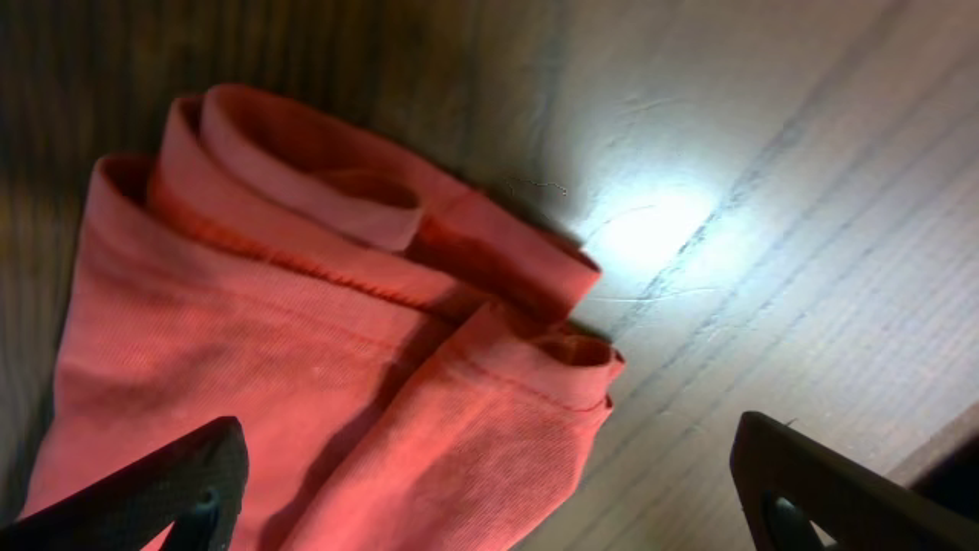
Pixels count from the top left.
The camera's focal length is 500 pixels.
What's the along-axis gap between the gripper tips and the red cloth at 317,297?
2.6 cm
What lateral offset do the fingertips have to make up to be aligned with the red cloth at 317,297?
3.7 cm left
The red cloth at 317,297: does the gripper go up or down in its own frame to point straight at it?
up
